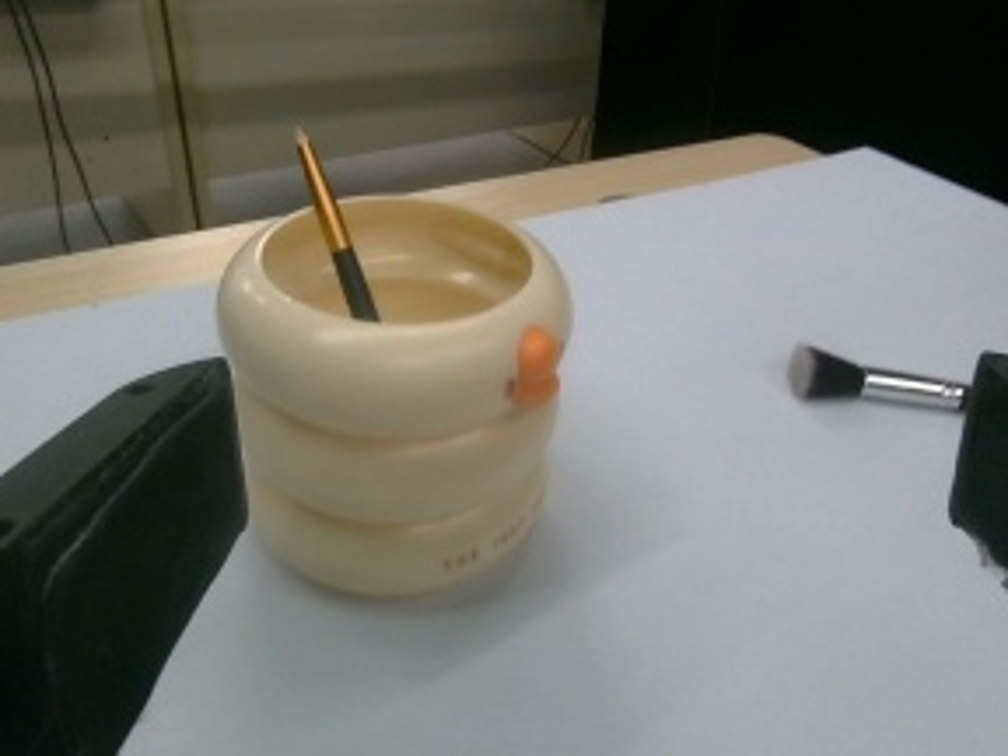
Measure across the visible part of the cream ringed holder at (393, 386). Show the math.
Real size ~ 12.7 cm
Edge pixels: (383, 597), (397, 198)
Size in the image = sqrt((397 - 383)**2 + (597 - 198)**2) = 399 px
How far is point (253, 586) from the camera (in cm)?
23.8
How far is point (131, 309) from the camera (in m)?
0.355
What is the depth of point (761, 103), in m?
1.438
